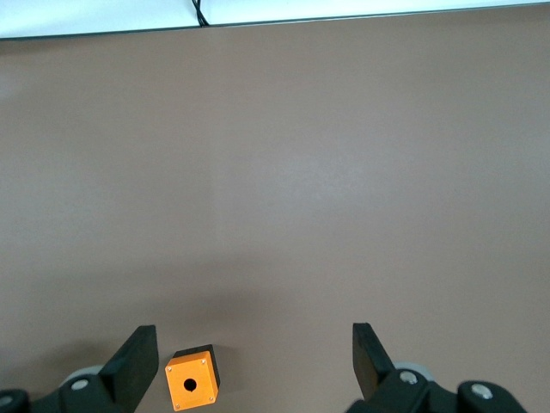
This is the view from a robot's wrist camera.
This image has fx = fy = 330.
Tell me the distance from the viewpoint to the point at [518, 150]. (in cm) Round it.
64

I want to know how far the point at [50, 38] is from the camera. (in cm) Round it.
62

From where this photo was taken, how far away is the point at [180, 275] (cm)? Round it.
63

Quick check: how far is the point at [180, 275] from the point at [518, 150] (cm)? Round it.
69

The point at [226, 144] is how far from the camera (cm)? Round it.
63

